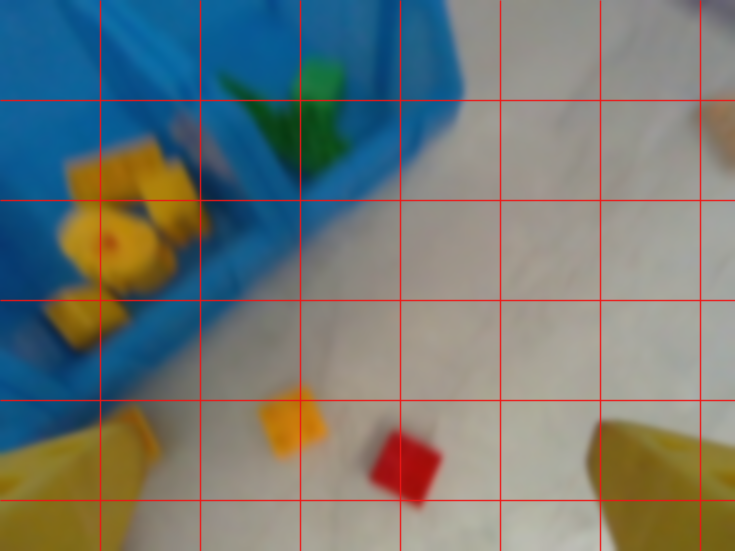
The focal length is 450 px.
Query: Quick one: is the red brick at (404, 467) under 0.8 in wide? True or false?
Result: false
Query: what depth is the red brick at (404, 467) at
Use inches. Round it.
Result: 10
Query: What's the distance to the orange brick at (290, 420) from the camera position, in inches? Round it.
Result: 10
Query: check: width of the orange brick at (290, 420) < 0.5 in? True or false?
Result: false
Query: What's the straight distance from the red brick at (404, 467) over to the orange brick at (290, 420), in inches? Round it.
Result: 3
